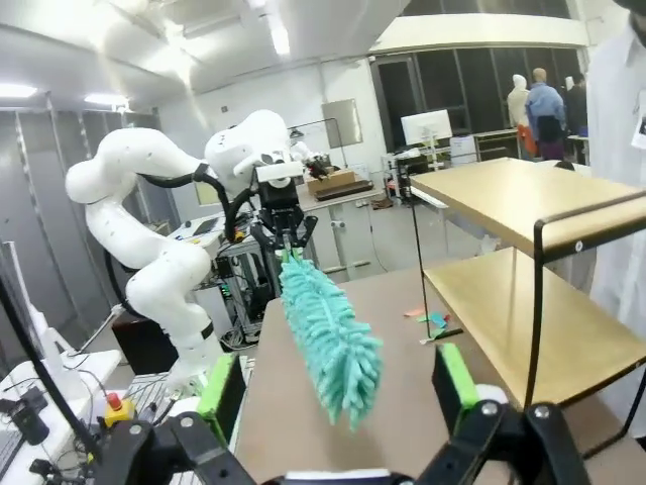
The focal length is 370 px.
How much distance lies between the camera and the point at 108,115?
14.186 ft

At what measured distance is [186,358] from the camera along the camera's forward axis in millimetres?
857

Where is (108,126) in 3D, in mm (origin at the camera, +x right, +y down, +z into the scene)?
(-3013, -1748, 4307)

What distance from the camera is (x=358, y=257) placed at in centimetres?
381.2

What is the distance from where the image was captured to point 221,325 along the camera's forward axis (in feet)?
8.08

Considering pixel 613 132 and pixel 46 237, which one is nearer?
pixel 613 132

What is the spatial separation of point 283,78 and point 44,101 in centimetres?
390.6

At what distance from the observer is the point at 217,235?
2499mm

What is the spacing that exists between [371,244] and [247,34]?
2.84 m

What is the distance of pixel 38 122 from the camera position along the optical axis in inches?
112.46

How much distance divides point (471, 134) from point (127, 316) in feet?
20.74

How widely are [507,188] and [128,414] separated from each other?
0.98 metres

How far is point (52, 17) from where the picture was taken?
1.62 meters

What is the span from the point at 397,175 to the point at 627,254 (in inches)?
215.45

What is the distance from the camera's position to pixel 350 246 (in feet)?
12.45

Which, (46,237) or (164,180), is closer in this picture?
(164,180)

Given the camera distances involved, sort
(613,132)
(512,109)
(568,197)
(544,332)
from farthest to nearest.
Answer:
(512,109)
(613,132)
(544,332)
(568,197)

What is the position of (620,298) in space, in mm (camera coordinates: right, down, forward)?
(570, 91, 528)

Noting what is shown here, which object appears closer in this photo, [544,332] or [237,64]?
[544,332]

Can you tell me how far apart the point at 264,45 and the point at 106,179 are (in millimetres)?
4389

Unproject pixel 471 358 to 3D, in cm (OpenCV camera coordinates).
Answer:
(28.2, 20.2, 63.2)

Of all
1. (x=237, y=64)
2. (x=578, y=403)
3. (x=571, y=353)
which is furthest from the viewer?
(x=237, y=64)

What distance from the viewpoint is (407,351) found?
0.71 m
